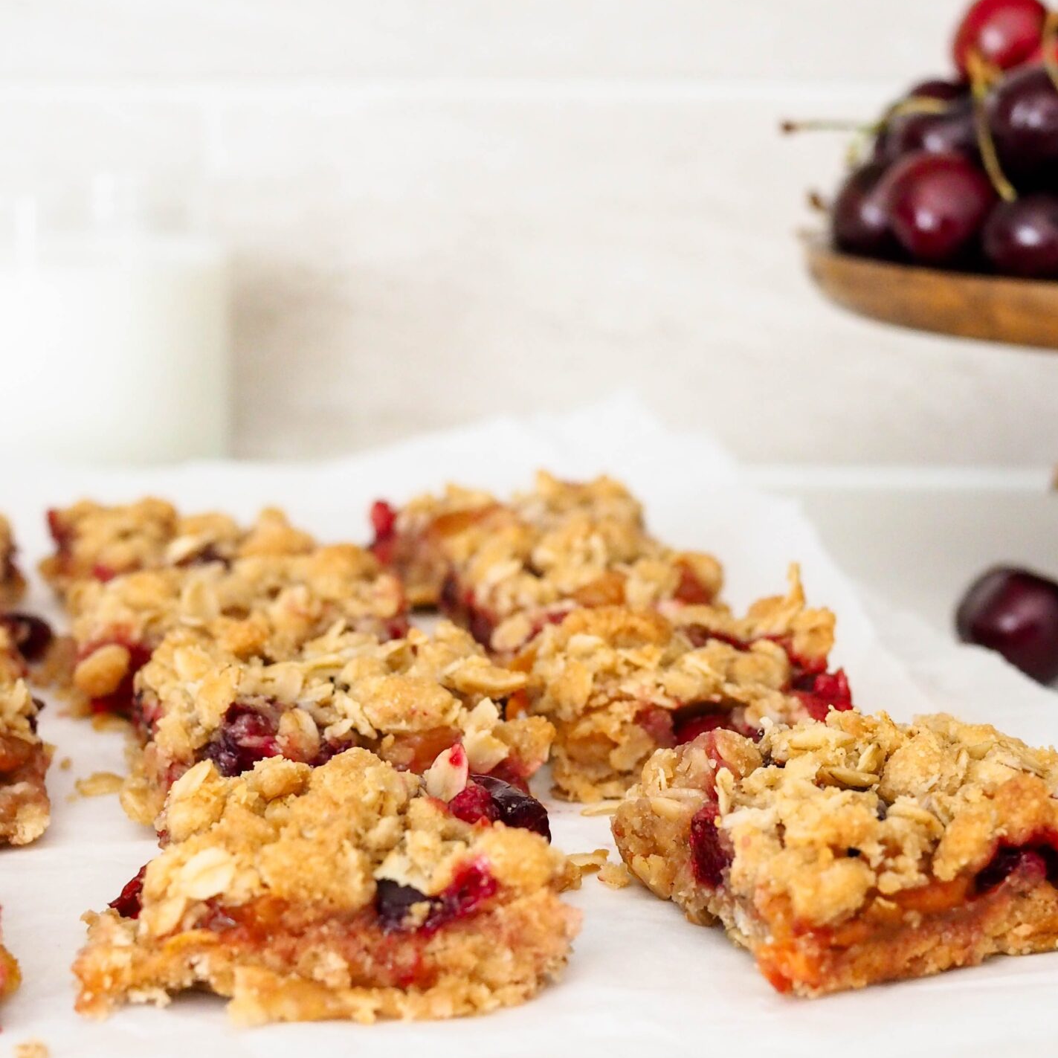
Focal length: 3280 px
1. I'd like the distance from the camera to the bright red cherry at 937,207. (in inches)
~25.8 in
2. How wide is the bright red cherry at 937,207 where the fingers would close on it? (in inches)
~1.0 in
